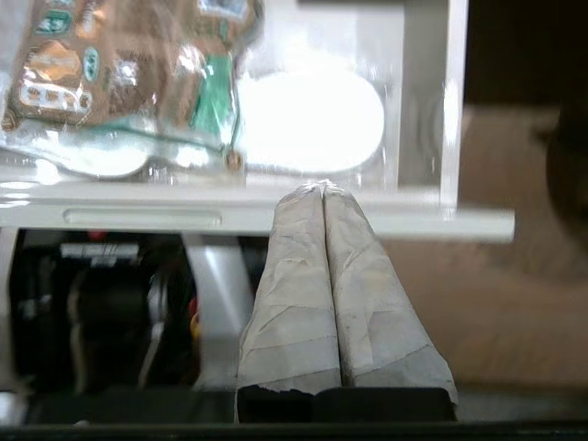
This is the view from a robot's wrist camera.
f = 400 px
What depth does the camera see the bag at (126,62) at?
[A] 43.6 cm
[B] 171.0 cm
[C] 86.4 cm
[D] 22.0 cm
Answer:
A
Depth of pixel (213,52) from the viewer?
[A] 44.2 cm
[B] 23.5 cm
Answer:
A
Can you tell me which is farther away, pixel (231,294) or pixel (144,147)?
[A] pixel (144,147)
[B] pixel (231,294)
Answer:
B
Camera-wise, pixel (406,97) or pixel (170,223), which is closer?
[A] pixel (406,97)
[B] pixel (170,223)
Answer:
B
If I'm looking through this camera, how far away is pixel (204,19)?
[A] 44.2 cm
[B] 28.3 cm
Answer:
A
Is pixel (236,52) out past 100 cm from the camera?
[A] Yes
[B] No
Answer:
B
